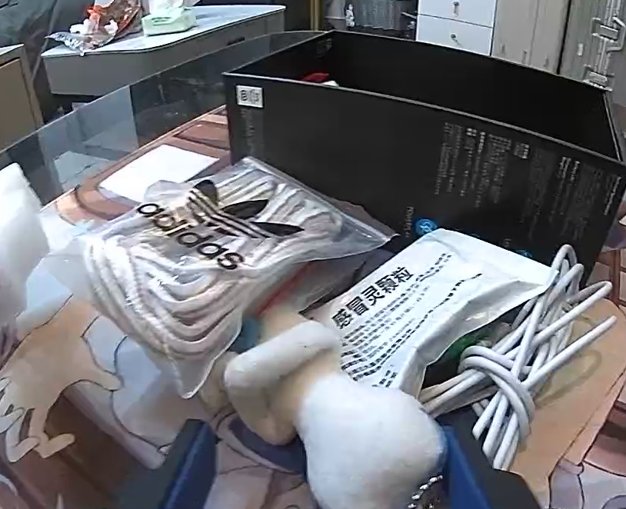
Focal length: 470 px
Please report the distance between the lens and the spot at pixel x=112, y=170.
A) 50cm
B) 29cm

B) 29cm

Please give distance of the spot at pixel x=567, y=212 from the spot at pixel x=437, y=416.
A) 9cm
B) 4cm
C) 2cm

A) 9cm

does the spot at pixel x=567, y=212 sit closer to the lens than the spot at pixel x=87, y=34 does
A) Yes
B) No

A) Yes

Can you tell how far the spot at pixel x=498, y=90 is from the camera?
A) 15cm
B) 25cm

B) 25cm

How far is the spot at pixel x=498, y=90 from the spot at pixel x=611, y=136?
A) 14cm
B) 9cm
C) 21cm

B) 9cm

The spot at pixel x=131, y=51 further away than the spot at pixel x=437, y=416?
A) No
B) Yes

B) Yes

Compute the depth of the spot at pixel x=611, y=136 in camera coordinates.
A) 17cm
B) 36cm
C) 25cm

A) 17cm

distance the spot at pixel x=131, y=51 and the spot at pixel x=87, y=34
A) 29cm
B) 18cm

A) 29cm

